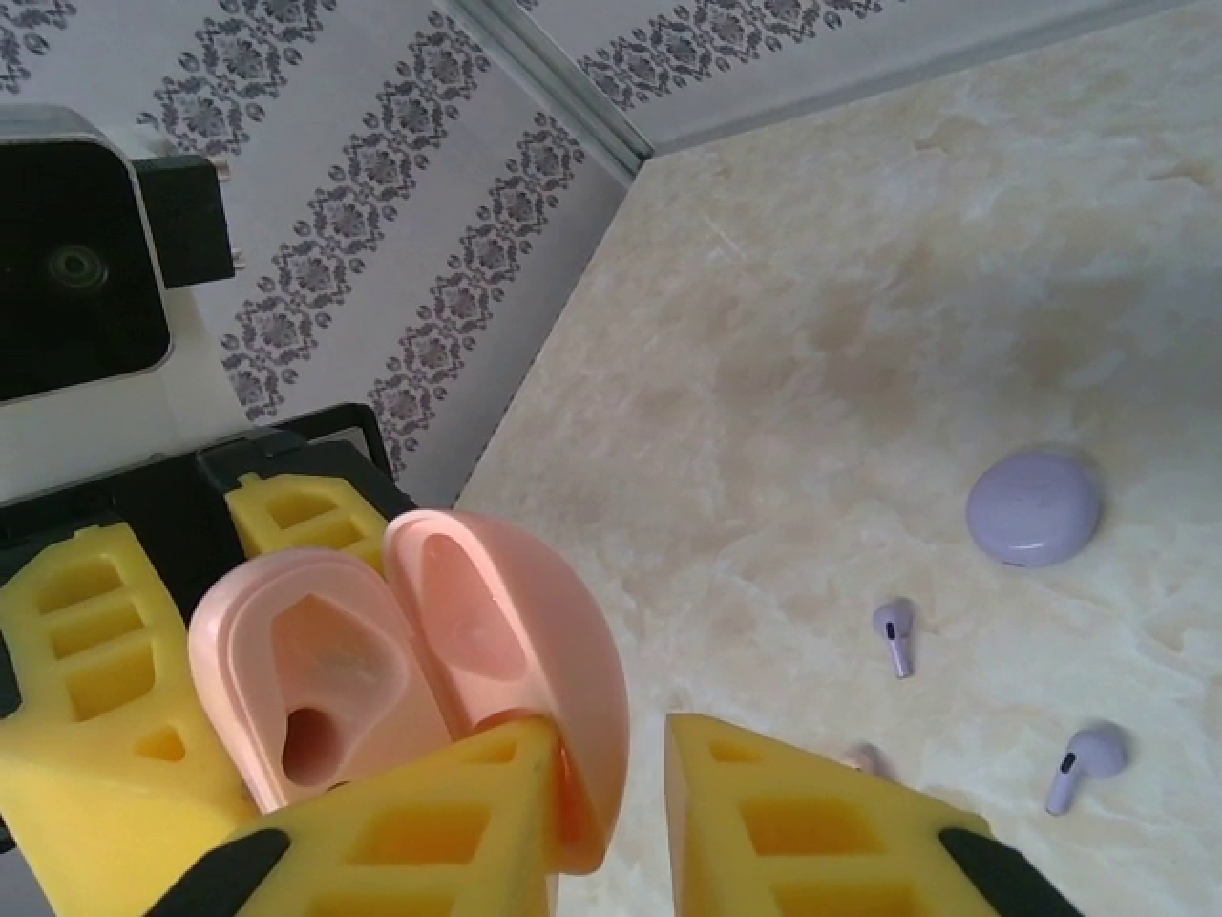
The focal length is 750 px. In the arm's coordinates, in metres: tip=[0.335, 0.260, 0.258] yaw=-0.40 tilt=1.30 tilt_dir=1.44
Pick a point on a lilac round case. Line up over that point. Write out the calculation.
Lilac round case: at (1037, 505)
Where the gripper would land: (616, 750)
Gap right in the picture ≈ 0.026 m
Gap up in the picture ≈ 0.153 m
Picture right, in the arm's axes = (cos(yaw), sin(yaw)) = (cos(-0.40), sin(-0.40)) = (0.921, -0.389)
Picture up, in the arm's axes = (-sin(yaw), cos(yaw)) = (0.389, 0.921)
Move = gap right × picture right + gap up × picture up = 0.026 × (0.921, -0.389) + 0.153 × (0.389, 0.921) = (0.083, 0.131) m
New position = tip + move = (0.335, 0.260) + (0.083, 0.131) = (0.418, 0.391) m
Distance to move = √(0.083² + 0.131²) = 0.155 m
Lined up to begin with (within 0.02 m)? 0.155 ≥ 0.02, so no
